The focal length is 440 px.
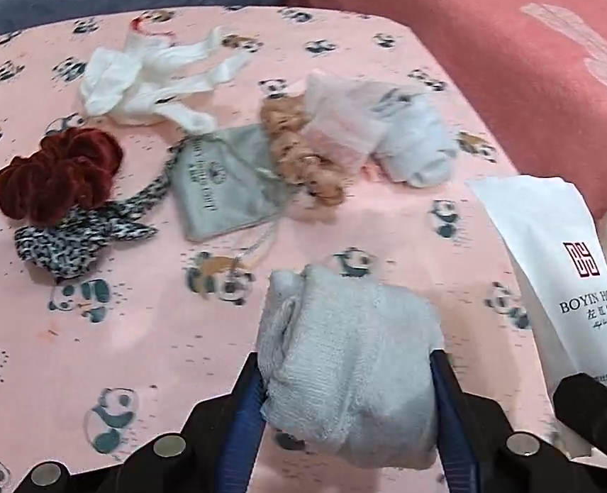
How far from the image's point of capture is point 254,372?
0.105 metres

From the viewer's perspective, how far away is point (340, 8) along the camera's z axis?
573 mm

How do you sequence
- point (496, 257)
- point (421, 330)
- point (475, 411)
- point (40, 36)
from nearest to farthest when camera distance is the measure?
point (475, 411) → point (421, 330) → point (496, 257) → point (40, 36)

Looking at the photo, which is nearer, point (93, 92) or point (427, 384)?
point (427, 384)

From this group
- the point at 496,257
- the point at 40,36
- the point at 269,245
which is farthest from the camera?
the point at 40,36

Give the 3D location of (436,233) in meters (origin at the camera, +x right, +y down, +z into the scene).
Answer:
(0.083, -0.009, 0.265)

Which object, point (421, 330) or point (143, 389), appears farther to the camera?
point (143, 389)

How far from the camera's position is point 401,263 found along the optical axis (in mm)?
246

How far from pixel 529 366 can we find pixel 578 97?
323 mm

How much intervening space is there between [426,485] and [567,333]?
10.4 centimetres

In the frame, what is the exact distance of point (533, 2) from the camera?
1.577ft

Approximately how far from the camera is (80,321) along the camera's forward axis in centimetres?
19.6

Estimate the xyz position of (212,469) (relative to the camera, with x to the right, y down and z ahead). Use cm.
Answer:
(-1.8, 4.2, 7.4)

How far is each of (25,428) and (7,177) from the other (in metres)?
0.122

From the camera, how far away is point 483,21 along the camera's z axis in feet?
1.378

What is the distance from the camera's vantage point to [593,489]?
0.194 feet

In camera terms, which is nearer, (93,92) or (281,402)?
(281,402)

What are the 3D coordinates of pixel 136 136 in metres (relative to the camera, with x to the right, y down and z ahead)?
(-0.111, -0.072, 0.268)

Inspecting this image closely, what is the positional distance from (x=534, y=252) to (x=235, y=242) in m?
0.154

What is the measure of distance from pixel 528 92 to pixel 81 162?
44.1 centimetres

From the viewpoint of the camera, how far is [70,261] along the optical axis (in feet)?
0.646

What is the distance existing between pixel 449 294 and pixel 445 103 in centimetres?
19.1

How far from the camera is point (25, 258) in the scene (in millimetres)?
184
